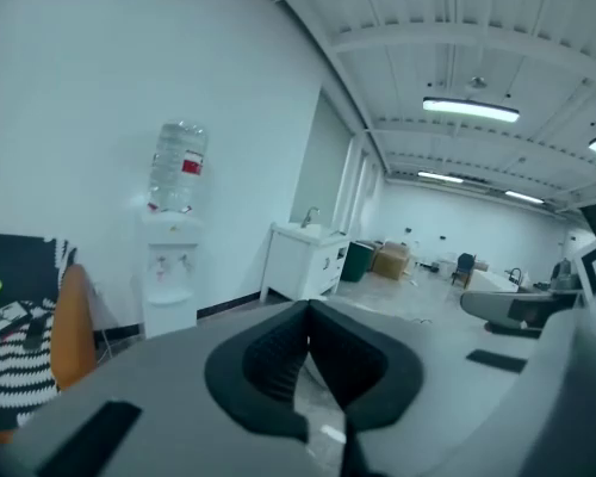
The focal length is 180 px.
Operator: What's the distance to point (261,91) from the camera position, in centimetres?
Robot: Point (261,91) sits about 105.5 centimetres away.
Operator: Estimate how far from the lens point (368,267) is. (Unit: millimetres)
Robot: I'd say 3694 millimetres.
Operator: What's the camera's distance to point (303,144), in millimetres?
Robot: About 1645 millimetres from the camera.
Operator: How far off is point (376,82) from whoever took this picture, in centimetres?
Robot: Maybe 173.2 centimetres.
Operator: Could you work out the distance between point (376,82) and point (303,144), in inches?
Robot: I get 59.1 inches.
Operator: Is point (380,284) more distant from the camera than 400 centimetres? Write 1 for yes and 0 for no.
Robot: 0
